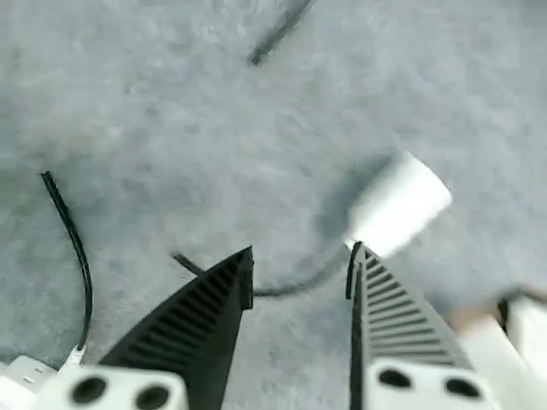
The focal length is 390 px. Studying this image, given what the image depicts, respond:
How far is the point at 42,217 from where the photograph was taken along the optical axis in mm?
231

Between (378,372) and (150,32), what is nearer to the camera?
(378,372)

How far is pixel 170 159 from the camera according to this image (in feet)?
0.69

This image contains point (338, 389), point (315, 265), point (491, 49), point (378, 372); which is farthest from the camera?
point (338, 389)

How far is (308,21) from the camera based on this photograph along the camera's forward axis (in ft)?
0.58

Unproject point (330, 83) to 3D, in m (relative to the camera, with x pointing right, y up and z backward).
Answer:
(0.027, 0.058, -0.185)

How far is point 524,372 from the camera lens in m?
0.21

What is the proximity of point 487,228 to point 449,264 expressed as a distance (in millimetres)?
28

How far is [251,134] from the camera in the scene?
199mm

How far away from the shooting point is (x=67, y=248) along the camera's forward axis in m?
0.24

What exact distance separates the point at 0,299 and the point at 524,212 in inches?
12.87

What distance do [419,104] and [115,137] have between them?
15.7 cm

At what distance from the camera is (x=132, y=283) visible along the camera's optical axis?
0.24 metres

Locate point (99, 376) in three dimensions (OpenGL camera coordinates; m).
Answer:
(-0.033, -0.033, -0.074)

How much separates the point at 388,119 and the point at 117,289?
19.2 cm

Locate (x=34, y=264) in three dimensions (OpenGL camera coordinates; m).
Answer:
(-0.151, -0.037, -0.246)

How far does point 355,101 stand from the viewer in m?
0.19

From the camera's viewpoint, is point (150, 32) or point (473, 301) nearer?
point (150, 32)

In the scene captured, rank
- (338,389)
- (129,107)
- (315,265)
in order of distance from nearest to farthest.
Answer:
(129,107) → (315,265) → (338,389)

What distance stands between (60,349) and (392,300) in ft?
0.86

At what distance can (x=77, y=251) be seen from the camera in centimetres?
23.6

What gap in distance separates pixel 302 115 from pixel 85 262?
0.527ft
